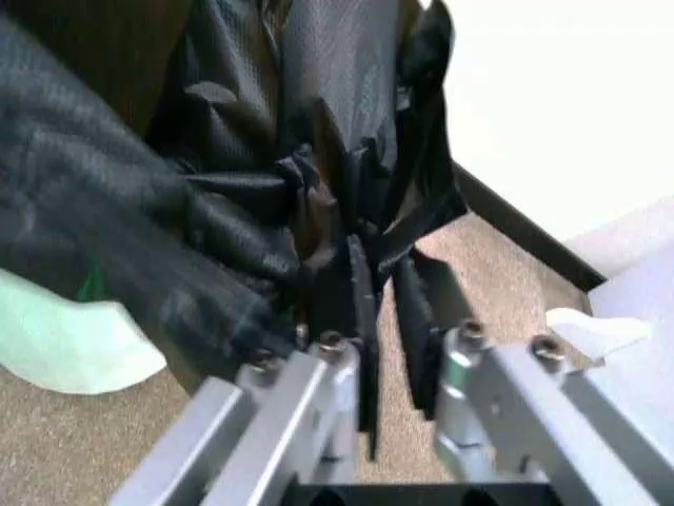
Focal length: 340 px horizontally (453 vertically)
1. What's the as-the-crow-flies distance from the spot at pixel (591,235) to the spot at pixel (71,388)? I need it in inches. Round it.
34 in.
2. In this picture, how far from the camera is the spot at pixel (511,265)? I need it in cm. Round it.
70 cm.
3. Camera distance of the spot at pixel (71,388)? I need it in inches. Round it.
11 in.
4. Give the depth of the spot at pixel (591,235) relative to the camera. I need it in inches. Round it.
27 in.
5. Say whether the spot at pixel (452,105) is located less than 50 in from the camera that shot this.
Yep.
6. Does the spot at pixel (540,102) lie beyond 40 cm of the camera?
Yep.
